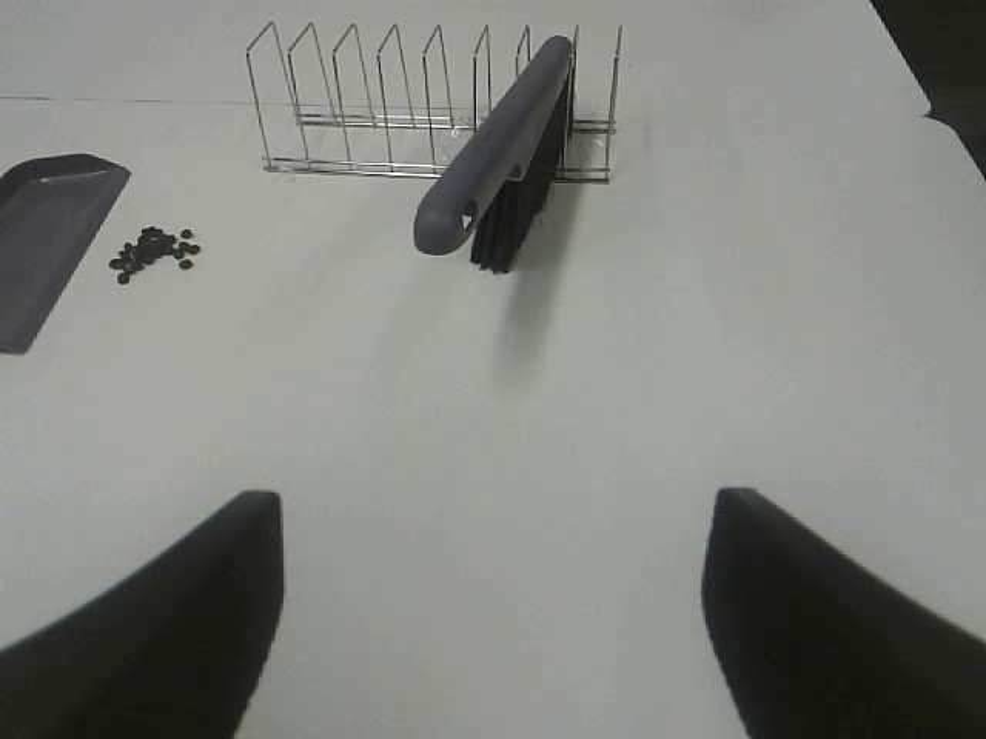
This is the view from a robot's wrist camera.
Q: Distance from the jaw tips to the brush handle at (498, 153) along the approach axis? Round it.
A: 0.37 m
